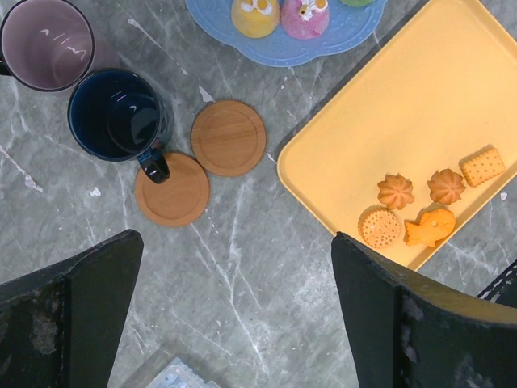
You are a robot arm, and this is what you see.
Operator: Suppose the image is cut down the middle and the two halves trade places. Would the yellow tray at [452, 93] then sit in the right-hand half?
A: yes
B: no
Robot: B: no
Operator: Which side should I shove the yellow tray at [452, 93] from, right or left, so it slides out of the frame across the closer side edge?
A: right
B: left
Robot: B: left
